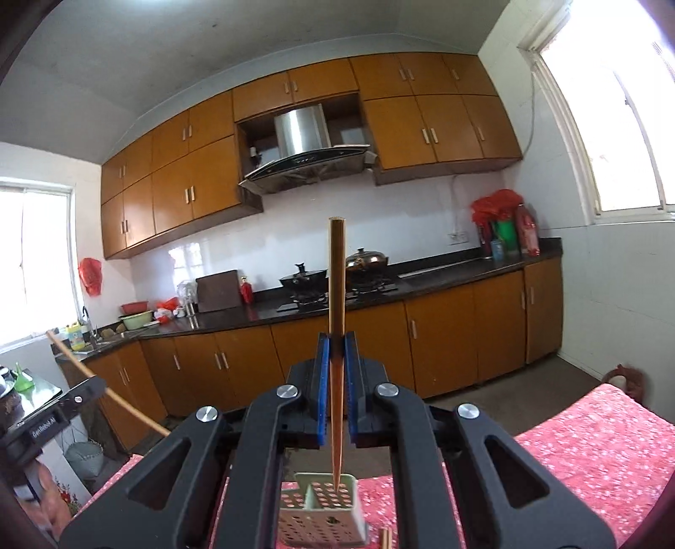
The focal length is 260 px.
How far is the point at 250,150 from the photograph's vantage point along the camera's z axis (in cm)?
179.1

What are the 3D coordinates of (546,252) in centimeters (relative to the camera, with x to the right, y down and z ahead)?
(138.3, -14.6, 130.5)

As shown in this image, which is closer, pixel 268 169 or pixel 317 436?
pixel 317 436

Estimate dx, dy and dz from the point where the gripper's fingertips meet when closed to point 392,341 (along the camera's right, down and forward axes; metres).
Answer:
(0.303, 0.335, 1.256)

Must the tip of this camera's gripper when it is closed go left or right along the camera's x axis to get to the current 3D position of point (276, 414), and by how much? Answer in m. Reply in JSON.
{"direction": "left", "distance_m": 0.018}

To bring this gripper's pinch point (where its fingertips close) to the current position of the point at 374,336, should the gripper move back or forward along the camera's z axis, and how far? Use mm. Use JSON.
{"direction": "forward", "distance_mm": 1259}

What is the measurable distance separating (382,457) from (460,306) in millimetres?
924

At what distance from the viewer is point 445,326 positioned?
4.453 feet

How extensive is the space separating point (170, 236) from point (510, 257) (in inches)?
102.35

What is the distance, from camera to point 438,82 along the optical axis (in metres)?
1.405

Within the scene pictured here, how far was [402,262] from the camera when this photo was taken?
190.4cm

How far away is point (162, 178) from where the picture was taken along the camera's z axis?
63.14 inches

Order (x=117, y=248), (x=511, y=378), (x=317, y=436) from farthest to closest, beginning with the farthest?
(x=117, y=248) → (x=511, y=378) → (x=317, y=436)

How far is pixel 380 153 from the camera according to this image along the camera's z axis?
1.494 m

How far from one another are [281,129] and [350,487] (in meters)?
1.892

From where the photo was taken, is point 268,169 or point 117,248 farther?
point 117,248

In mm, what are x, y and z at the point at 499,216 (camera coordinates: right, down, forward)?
(1168, -414, 1582)

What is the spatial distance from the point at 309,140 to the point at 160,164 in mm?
1239

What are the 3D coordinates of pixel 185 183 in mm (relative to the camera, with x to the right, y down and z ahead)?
(-1110, -669, 1593)

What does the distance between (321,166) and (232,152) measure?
635 millimetres

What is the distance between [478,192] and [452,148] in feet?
1.818

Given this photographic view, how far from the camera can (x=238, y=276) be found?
1981 millimetres

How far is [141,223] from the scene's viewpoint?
5.418 ft

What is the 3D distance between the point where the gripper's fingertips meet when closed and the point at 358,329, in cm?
129.5

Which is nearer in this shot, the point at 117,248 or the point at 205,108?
the point at 205,108

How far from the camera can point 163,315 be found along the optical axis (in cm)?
188.5

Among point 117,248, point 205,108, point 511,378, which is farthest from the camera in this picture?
point 117,248
